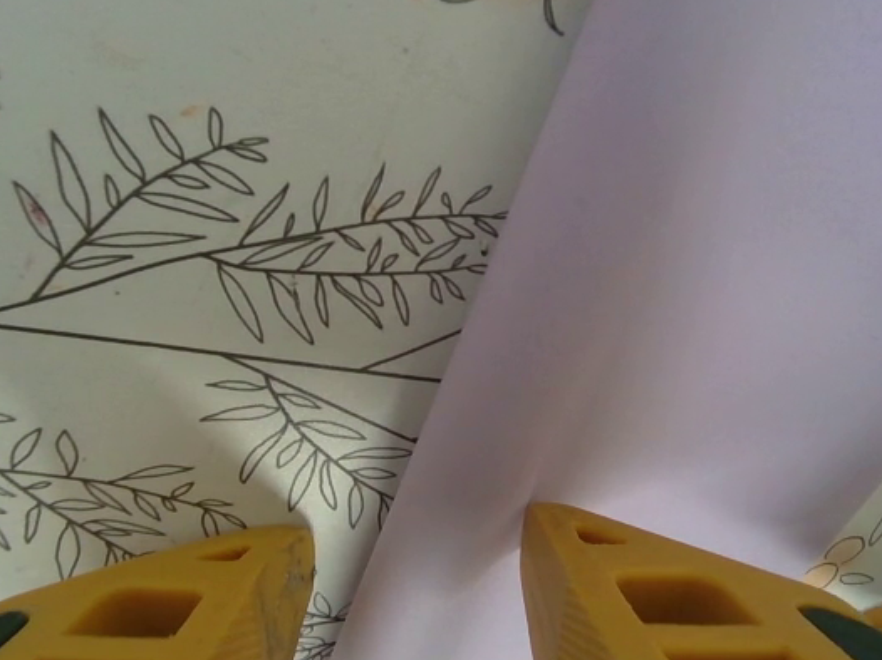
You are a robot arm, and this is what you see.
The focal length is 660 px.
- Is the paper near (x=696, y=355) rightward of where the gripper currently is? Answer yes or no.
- yes
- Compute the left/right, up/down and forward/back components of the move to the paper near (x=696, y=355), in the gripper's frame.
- right 0.039 m, up 0.026 m and forward 0.008 m
